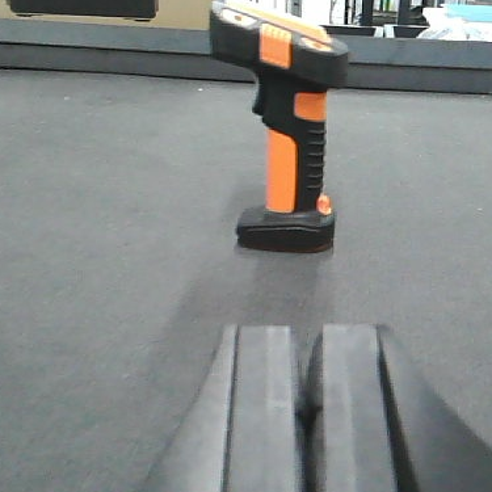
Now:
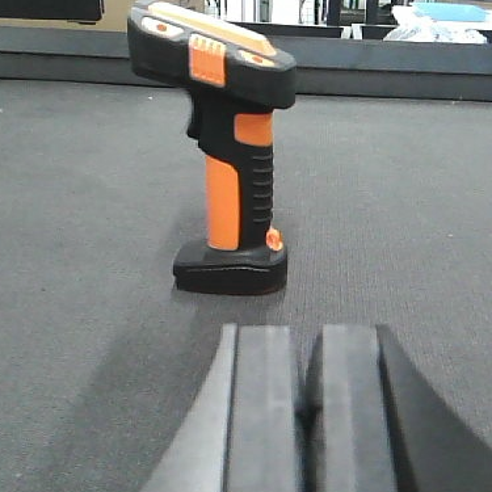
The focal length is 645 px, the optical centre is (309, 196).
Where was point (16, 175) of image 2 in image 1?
[89, 153]
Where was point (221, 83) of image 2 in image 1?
[286, 65]
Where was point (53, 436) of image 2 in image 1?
[149, 349]
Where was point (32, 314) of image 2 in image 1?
[119, 262]
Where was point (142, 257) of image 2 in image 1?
[207, 221]
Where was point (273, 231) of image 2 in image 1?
[323, 197]
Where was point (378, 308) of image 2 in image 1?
[414, 266]
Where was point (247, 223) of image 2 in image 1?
[302, 189]
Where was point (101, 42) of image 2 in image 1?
[156, 38]
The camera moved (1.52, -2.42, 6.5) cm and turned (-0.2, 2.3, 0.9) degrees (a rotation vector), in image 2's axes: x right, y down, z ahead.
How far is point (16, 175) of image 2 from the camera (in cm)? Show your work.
Match in image 1: (89, 153)
Lens distortion: small
With the camera's turn undone = (89, 153) rotated by (0.2, -2.3, -0.9) degrees = (59, 154)
Parallax in x = 59 - 16 = 43 px
Pixels from centre = 59 - 309 = -250 px
Depth = (focal length * move right - pixels from centre * move ahead) / parallax = (645 * 1.52 - (-250) * 6.5) / 43 = (980.4 - (-1625)) / 43 = 2605.4 / 43 = 60.6 cm
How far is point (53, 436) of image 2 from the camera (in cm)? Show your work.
Match in image 1: (149, 349)
Lens distortion: small
With the camera's turn undone = (149, 349) rotated by (0.2, -2.3, -0.9) degrees = (124, 351)
Parallax in y = 351 - 436 = -85 px
Pixels from centre = 351 - 196 = 155 px
Depth = (focal length * move down - pixels from centre * move ahead) / parallax = (645 * (-2.42) - 155 * 6.5) / (-85) = (-1560.9 - 1007.5) / (-85) = -2568.4 / (-85) = 30.2 cm
